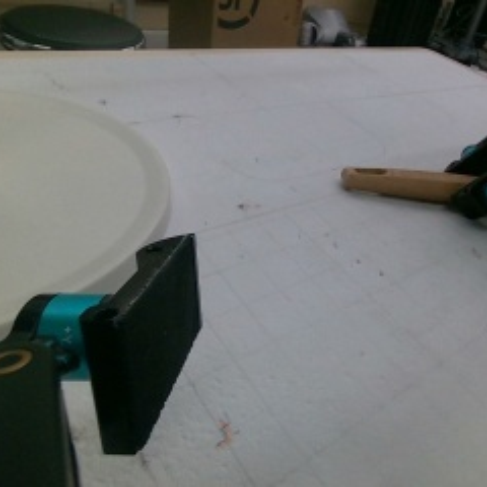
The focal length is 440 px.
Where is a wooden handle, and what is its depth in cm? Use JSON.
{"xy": [431, 187], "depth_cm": 30.5}
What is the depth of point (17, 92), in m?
0.288
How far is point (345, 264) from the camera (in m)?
0.240
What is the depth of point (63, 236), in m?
0.199
